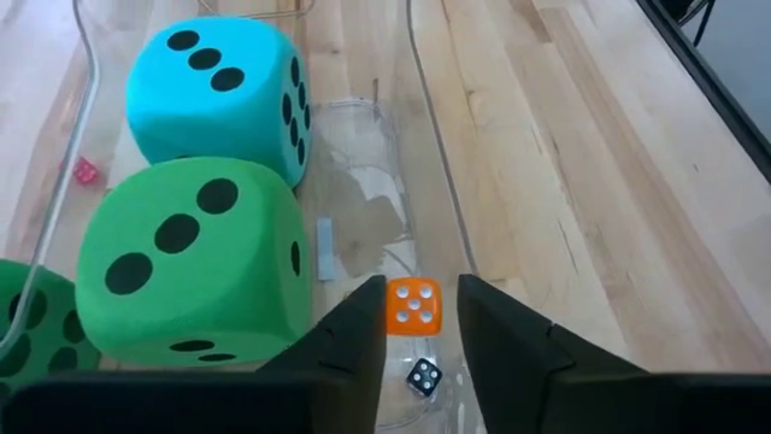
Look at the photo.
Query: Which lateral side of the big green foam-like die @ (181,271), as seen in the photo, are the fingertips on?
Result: right
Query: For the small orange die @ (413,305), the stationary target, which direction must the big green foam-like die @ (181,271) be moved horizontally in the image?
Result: right
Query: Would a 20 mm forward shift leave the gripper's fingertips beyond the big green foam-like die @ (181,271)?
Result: No.
